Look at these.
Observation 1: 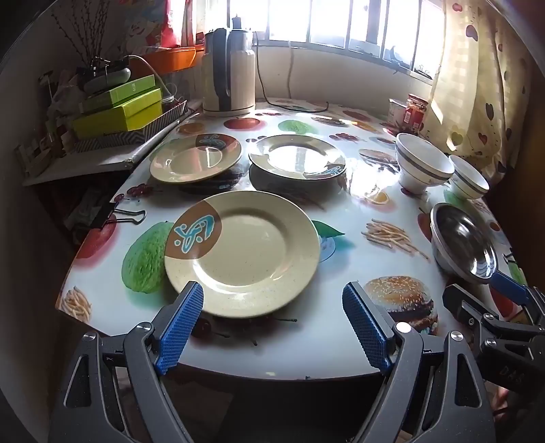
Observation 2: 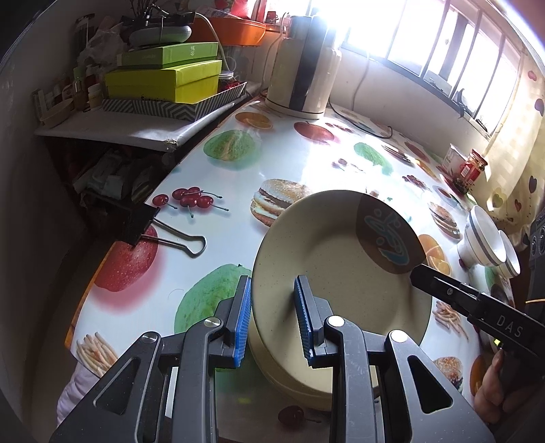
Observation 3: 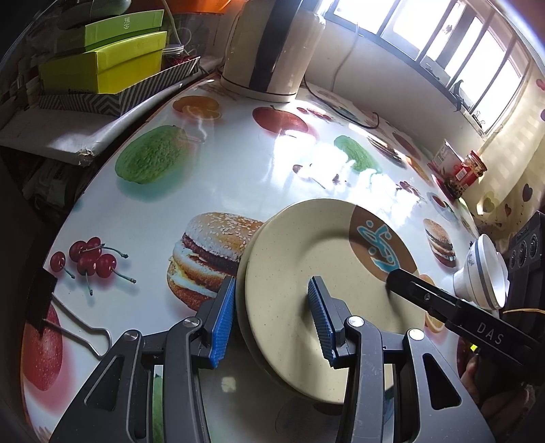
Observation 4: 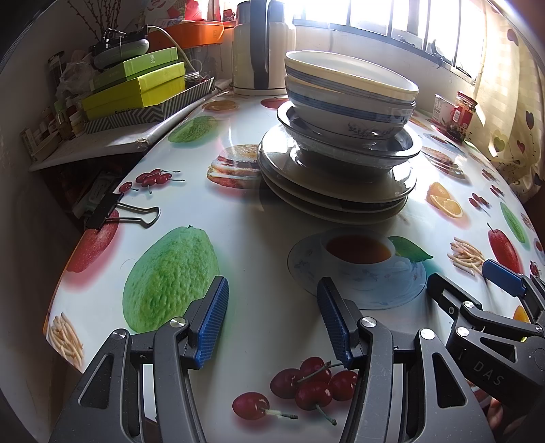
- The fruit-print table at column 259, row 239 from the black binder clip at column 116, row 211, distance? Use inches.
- 6.0 in.
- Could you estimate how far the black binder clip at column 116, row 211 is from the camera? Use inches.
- 6.7 in.
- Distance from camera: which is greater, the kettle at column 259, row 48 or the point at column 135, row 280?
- The kettle at column 259, row 48.
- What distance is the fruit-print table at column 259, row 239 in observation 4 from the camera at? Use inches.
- 5.9 in.
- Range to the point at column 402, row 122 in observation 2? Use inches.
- 21.7 in.
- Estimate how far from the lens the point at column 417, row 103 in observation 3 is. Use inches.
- 17.0 in.
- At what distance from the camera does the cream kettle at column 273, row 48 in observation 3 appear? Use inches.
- 8.5 in.
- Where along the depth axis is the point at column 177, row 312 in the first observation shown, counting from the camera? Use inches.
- 3.2 in.
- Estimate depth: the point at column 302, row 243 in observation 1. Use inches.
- 7.8 in.
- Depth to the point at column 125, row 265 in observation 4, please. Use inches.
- 5.2 in.
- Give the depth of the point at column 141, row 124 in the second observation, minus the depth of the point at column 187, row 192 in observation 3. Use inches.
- 5.7 in.
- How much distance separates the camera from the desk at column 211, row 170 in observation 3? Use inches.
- 7.2 in.
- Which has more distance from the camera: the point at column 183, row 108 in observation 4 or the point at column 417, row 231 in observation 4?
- The point at column 183, row 108 in observation 4.
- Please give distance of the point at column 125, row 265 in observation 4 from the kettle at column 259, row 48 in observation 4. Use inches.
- 14.8 in.
